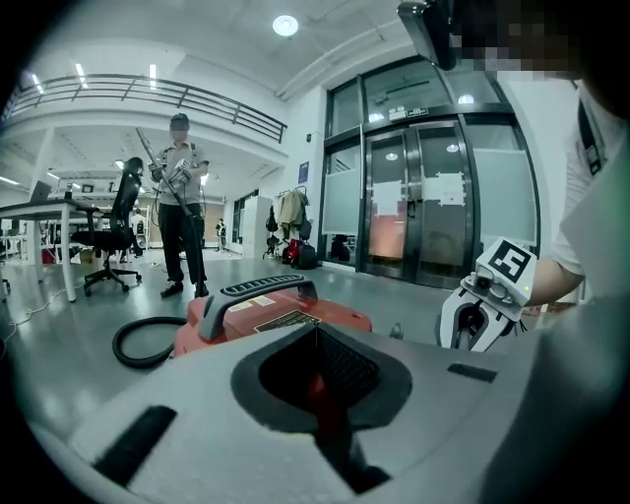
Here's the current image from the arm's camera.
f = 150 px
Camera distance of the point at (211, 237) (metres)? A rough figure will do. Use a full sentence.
Along the camera's viewing axis, the point at (211, 237) is 6.60 metres out.
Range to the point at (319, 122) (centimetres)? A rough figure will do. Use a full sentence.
The point at (319, 122) is at a depth of 276 centimetres.
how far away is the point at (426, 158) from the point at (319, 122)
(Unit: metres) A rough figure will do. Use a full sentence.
The point at (319, 122) and the point at (426, 158) sit about 2.45 metres from each other.
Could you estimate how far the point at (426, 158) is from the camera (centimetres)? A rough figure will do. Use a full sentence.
The z-distance from the camera to the point at (426, 158) is 168 centimetres.
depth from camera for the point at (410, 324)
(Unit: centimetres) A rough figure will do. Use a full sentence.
The z-distance from the camera to the point at (410, 324) is 87 centimetres.
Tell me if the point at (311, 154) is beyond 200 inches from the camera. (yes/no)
No.
